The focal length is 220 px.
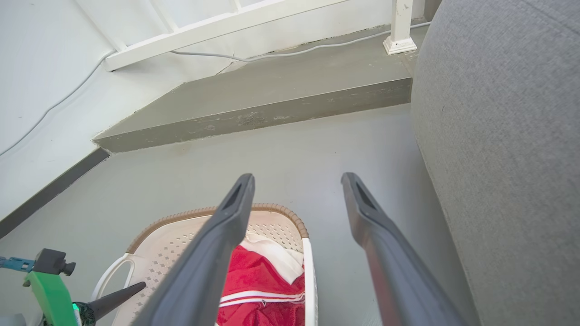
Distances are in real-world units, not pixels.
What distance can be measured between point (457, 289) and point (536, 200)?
235mm

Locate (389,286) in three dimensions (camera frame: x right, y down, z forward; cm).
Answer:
(2.8, 3.4, 6.0)

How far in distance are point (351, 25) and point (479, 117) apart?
26.62 inches

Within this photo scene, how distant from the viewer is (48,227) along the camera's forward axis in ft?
2.130

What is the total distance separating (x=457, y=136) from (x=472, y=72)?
0.061m

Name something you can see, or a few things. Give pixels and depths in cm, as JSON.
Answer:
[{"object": "low step", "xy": [272, 95], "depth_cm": 61.1}]

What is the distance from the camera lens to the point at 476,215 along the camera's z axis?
0.200 m

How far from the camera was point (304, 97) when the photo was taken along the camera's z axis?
0.562 m

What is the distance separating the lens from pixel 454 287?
11.80 inches

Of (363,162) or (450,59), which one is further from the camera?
(363,162)

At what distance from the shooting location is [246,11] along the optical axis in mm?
530

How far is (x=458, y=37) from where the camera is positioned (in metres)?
0.218

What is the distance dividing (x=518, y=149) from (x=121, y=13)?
0.915 m

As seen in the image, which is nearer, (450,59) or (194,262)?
(194,262)

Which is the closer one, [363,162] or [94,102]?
[363,162]

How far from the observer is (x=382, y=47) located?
1.989ft

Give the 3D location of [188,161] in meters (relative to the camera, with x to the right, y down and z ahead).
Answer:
(-0.295, -0.002, 0.648)

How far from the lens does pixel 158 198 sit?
58.7 cm
